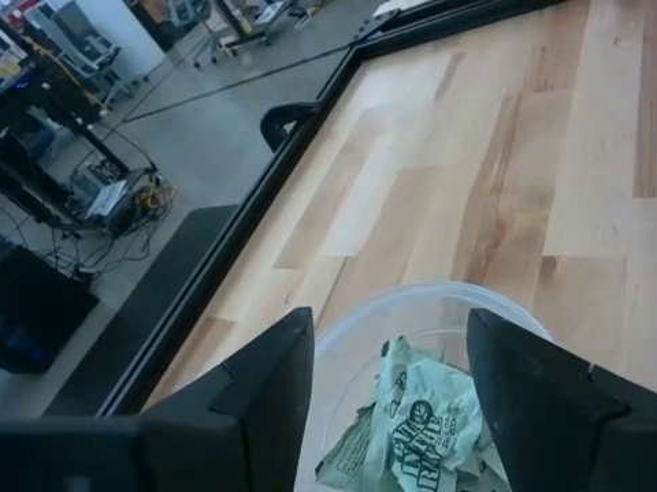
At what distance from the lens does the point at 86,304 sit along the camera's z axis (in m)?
2.460

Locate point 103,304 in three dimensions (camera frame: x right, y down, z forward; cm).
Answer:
(-120.3, 31.2, 242.8)

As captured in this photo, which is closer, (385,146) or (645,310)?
(645,310)

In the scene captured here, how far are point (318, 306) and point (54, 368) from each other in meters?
2.403

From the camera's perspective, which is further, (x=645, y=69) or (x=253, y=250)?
(x=253, y=250)

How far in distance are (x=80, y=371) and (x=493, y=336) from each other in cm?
240.9

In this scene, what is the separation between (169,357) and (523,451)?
341mm

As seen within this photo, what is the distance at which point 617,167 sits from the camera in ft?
0.876

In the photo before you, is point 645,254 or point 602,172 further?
point 602,172

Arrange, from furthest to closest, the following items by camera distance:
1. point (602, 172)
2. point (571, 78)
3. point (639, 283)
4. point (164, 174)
point (164, 174) > point (571, 78) > point (602, 172) > point (639, 283)

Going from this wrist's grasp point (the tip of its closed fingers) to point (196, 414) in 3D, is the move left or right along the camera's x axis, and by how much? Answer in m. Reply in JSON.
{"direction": "left", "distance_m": 0.033}

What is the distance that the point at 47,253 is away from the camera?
3060 millimetres

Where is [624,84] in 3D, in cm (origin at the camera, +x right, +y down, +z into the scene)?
(21.6, -11.8, 31.0)

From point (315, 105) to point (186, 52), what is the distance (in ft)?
17.631

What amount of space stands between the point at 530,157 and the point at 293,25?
13.754 ft

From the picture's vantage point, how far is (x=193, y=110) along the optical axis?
385.1 cm

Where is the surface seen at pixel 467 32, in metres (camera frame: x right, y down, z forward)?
(0.155, -0.239, 0.485)

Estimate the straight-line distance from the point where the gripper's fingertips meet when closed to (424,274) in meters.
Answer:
0.189

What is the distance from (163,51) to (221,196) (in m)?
3.387

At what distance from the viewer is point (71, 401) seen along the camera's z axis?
1.967 metres

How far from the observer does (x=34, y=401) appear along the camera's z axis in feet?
6.982

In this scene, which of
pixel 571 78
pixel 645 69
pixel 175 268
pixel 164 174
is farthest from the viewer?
pixel 164 174

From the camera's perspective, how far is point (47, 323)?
7.571 ft

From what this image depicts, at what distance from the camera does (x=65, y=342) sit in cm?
236.3

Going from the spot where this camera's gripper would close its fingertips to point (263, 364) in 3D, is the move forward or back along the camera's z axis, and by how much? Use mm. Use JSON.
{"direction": "back", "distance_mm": 34}

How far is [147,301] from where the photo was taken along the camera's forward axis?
2.197m

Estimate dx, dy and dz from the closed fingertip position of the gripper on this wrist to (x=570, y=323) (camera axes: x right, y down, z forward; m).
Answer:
(0.108, 0.020, 0.111)
